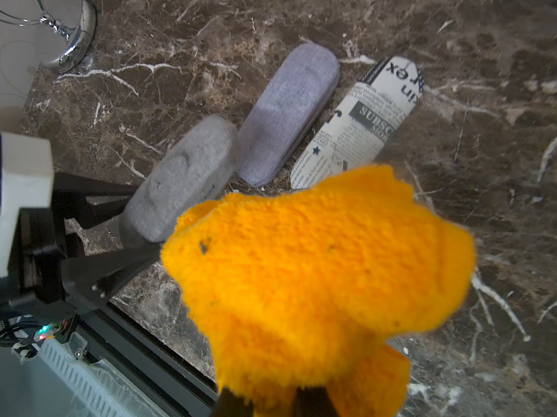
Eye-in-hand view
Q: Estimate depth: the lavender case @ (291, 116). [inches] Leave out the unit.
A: 9.9
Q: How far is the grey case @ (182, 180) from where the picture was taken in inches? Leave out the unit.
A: 7.9
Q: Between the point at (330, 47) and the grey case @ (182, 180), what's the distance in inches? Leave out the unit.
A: 9.1
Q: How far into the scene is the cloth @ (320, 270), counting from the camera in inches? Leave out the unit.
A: 2.5
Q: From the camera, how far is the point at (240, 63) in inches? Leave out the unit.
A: 12.6
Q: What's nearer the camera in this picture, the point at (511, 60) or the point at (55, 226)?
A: point at (55, 226)
